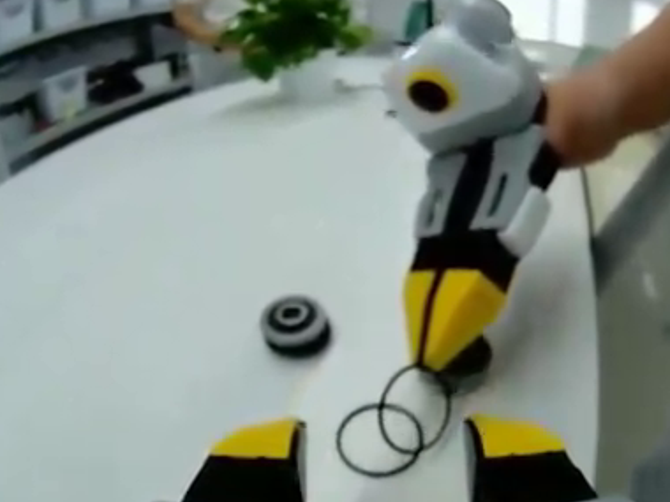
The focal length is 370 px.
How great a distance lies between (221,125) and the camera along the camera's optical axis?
0.74 meters

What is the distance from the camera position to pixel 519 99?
161mm

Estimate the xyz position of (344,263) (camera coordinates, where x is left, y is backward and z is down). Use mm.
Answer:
(-8, -303, 10)

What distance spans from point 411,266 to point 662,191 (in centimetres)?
25.0

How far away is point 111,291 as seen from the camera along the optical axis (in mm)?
291

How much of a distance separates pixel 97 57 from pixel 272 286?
2.68 m

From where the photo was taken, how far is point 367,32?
0.74 m

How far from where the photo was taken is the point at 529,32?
12.178 feet

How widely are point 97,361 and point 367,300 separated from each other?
8.08 inches

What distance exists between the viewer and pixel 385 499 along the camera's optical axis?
146mm

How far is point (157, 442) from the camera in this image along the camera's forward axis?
174 mm

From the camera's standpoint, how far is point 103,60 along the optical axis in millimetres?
2000

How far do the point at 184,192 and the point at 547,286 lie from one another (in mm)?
421

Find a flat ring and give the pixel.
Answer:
[341,441]

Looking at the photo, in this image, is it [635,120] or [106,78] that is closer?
[635,120]

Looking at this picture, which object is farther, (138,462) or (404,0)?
(404,0)

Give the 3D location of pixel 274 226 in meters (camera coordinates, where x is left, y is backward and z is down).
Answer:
(0.059, -0.362, -0.024)

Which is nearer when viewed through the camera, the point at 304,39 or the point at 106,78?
the point at 304,39
